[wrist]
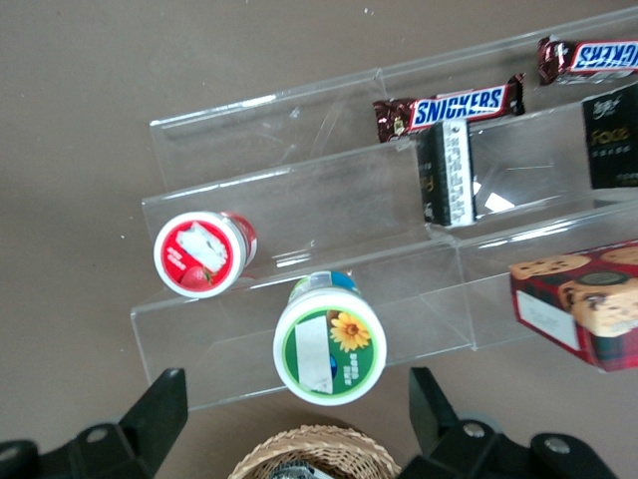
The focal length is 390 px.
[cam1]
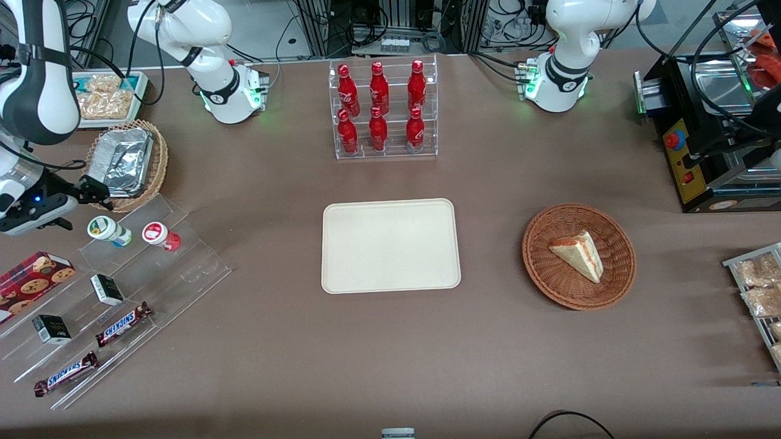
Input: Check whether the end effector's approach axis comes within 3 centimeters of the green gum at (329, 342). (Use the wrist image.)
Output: yes
